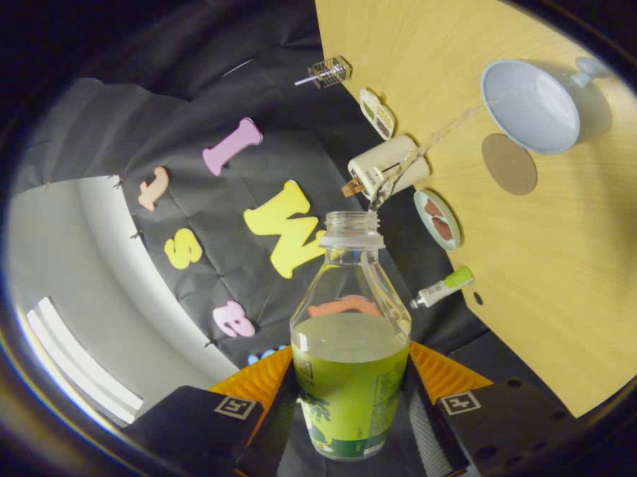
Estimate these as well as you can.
[INFO] depth reading for the little green-capped bottle at (443, 287): 0.622 m
[INFO] the round brown coaster at (510, 163) depth from viewpoint: 0.240 m
[INFO] camera-to-cream cylinder-shaped container at (388, 168) distance: 0.483 m
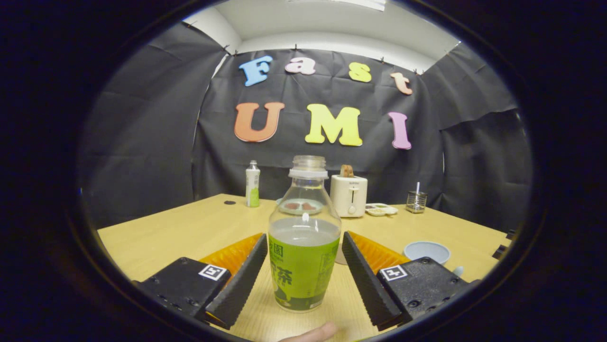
[INFO] depth reading for the bottle at (304, 237): 0.110 m
[INFO] the spot at pixel (296, 108) depth from viewpoint: 0.896 m
[INFO] camera-to-spot at pixel (233, 73) distance: 0.835 m
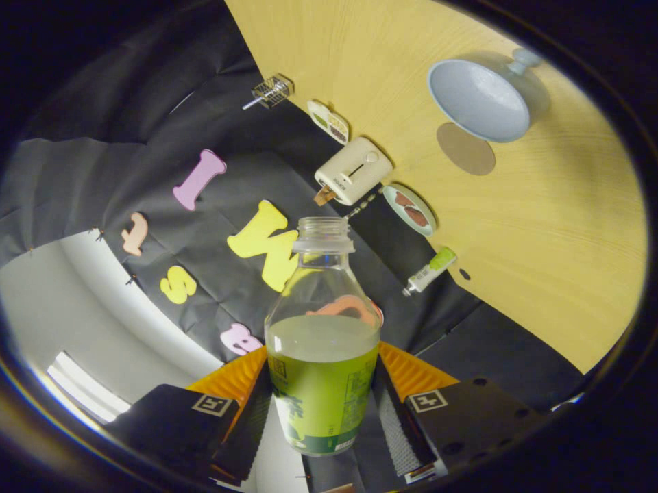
[INFO] depth reading for the bottle at (323, 342): 0.093 m
[INFO] the spot at pixel (246, 295) depth from viewpoint: 0.962 m
[INFO] camera-to-spot at pixel (276, 116) distance: 0.721 m
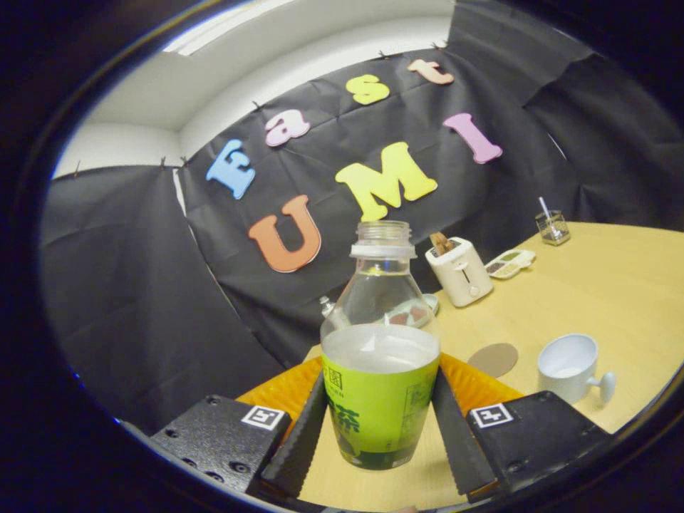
[INFO] depth reading for the cream toaster at (459, 272): 0.556 m
[INFO] the bottle at (380, 356) depth from viewpoint: 0.090 m
[INFO] camera-to-round brown coaster at (493, 358) distance: 0.306 m
